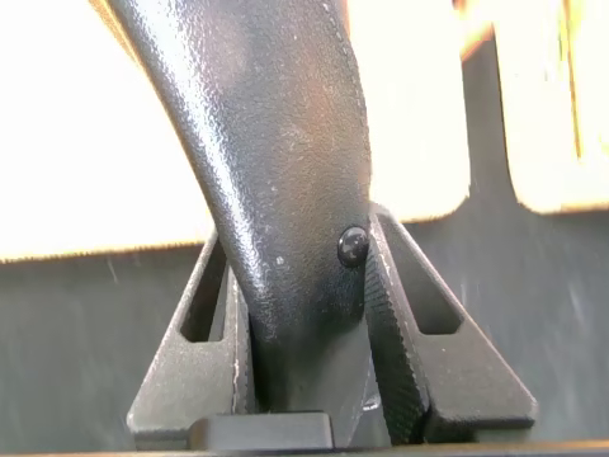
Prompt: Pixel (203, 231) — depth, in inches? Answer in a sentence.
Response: In camera coordinates, pixel (203, 231) has a depth of 10.3 inches.

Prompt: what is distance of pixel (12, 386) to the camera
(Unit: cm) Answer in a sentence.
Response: The depth of pixel (12, 386) is 23.4 centimetres.

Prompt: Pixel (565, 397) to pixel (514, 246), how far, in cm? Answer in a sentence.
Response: The distance from pixel (565, 397) to pixel (514, 246) is 12.1 centimetres.

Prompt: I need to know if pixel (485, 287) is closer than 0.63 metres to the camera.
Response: yes

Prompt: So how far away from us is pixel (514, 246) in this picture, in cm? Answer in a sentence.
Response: The camera sees pixel (514, 246) at a depth of 32.8 centimetres.

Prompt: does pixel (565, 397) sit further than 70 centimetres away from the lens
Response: no

